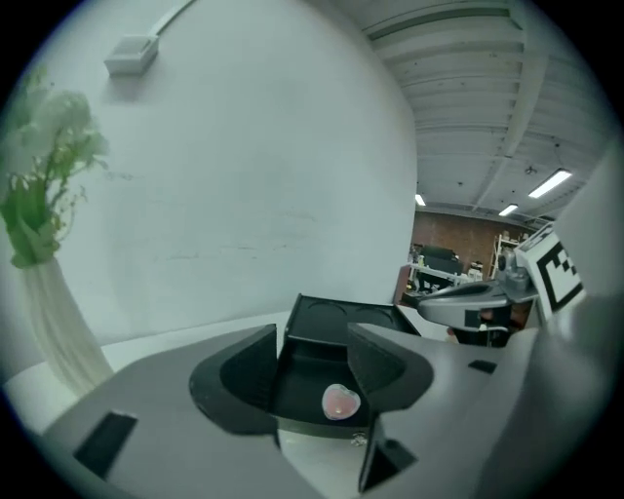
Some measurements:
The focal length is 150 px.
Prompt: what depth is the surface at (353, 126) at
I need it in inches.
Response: 19.2 inches

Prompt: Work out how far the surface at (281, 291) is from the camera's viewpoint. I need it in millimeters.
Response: 416 millimeters

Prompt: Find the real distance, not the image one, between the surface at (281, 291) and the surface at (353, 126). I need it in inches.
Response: 27.1 inches

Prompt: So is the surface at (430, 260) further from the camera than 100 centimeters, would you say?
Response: Yep

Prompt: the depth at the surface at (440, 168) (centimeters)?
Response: 203.2 centimeters

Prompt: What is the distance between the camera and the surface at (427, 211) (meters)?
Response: 3.701 meters

